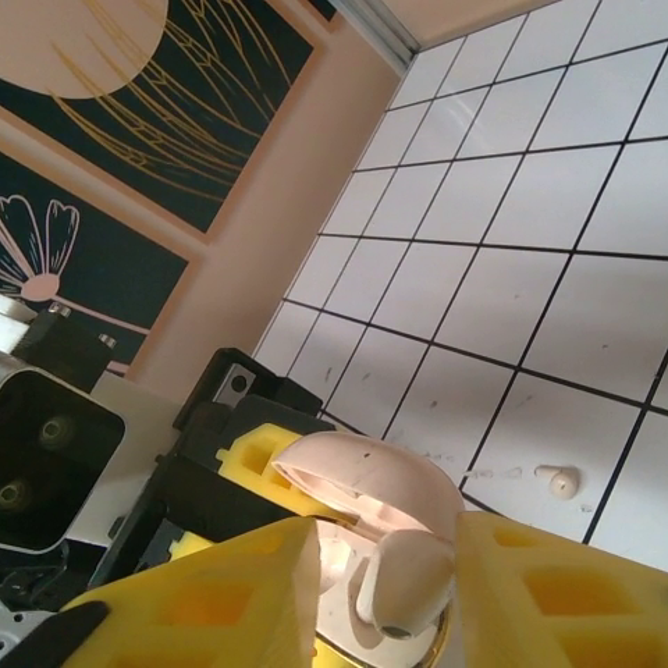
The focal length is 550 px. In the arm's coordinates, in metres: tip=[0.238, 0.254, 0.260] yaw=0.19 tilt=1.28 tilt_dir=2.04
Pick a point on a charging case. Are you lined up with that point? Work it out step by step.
Charging case: at (377, 483)
Spot straight below the gripper: (399, 548)
Offset right in the picture ≈ -0.004 m
Offset up in the picture ≈ 0.014 m
Picture right, in the arm's axes = (cos(yaw), sin(yaw)) = (cos(0.19), sin(0.19)) = (0.982, 0.189)
Picture up, in the arm's axes = (-sin(yaw), cos(yaw)) = (-0.189, 0.982)
Move = offset right × picture right + offset up × picture up = -0.004 × (0.982, 0.189) + 0.014 × (-0.189, 0.982) = (-0.007, 0.013) m
Target = tip + move = (0.238, 0.254) + (-0.007, 0.013) = (0.231, 0.267) m
Length of the move = √((-0.007)² + 0.013²) = 0.015 m
Lined up (within 0.02 m)? 0.015 < 0.02, so yes
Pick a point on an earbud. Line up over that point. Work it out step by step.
Earbud: at (562, 476)
Spot straight below the gripper: (399, 548)
Offset right in the picture ≈ -0.065 m, ignoring height (the point only appears right of the landing spot because of the viewpoint)
Offset up in the picture ≈ 0.122 m
Picture right, in the arm's axes = (cos(yaw), sin(yaw)) = (cos(0.19), sin(0.19)) = (0.982, 0.189)
Picture up, in the arm's axes = (-sin(yaw), cos(yaw)) = (-0.189, 0.982)
Move = offset right × picture right + offset up × picture up = -0.065 × (0.982, 0.189) + 0.122 × (-0.189, 0.982) = (-0.087, 0.108) m
Target = tip + move = (0.238, 0.254) + (-0.087, 0.108) = (0.151, 0.362) m
Length of the move = √((-0.087)² + 0.108²) = 0.139 m
Already lined up (within 0.02 m)? 0.139 ≥ 0.02, so no
